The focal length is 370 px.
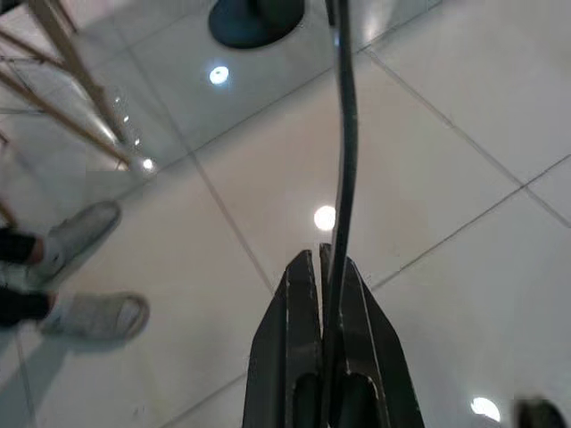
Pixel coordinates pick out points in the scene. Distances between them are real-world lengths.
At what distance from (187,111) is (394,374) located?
3.591ft

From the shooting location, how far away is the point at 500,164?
2.608ft

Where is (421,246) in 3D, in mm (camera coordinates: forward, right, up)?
(747, 272, -69)

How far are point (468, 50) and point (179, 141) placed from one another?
79.8 centimetres

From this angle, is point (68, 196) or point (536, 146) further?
point (68, 196)

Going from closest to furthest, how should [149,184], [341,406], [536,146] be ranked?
[341,406], [536,146], [149,184]

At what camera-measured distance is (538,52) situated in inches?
34.73

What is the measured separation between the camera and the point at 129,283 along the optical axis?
85.4cm

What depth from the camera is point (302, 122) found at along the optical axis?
944mm

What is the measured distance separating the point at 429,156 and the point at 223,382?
2.158ft

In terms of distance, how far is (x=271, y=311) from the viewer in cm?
8.5

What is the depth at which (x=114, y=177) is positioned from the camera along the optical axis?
1.011 meters

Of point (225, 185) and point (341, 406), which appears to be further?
point (225, 185)

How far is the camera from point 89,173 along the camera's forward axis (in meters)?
1.040

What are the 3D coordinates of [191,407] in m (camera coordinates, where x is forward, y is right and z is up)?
(0.710, -0.190, -0.382)

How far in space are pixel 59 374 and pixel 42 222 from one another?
0.412m

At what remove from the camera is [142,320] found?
0.806 metres
